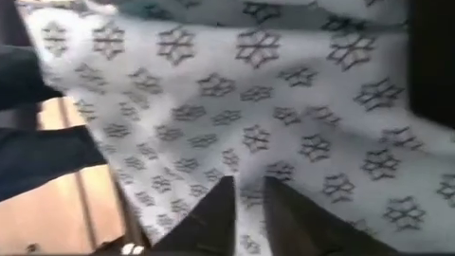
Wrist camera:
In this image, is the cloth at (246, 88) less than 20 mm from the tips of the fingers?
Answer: No
